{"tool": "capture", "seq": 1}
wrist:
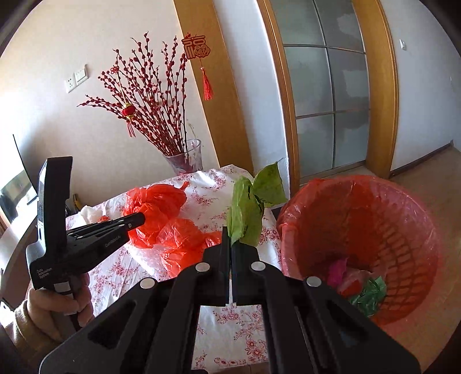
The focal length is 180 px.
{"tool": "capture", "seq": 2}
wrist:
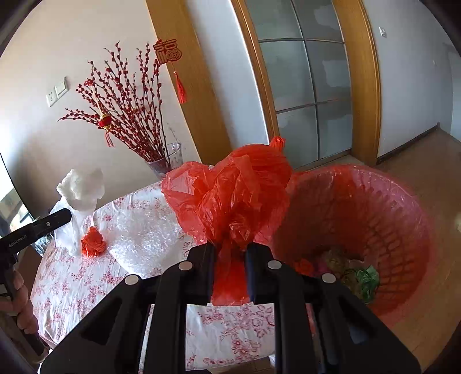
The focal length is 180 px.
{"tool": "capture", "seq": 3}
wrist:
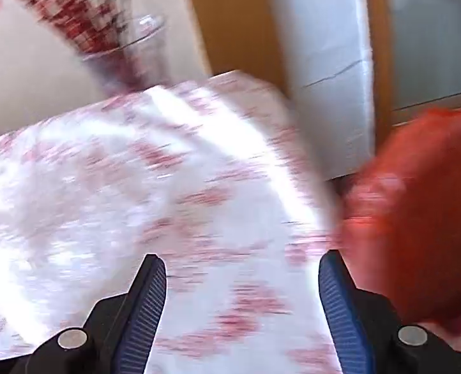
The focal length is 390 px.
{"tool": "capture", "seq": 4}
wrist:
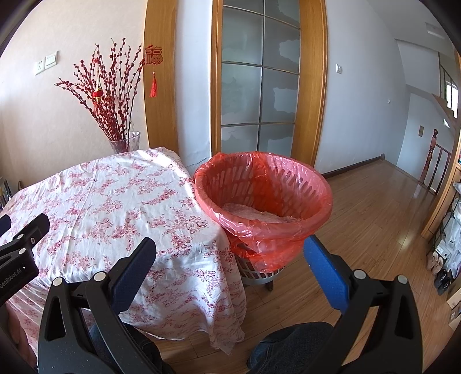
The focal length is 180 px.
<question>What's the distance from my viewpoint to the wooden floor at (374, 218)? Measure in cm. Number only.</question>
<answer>123.1</answer>
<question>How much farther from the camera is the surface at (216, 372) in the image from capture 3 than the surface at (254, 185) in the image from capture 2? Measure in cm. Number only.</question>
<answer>8.7</answer>
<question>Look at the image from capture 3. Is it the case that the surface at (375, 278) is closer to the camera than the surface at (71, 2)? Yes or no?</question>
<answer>yes</answer>
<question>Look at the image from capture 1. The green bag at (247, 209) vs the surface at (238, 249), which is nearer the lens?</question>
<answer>surface at (238, 249)</answer>
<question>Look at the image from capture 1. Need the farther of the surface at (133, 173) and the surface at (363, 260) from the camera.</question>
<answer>surface at (133, 173)</answer>
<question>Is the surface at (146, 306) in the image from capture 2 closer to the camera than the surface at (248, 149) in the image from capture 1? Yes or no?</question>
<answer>yes</answer>
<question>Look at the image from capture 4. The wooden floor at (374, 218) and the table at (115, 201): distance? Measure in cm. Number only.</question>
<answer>185.3</answer>
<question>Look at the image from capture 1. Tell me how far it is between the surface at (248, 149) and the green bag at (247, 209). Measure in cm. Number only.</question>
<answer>75.1</answer>
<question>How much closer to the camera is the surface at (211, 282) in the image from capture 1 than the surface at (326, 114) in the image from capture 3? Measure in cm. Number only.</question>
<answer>85.3</answer>
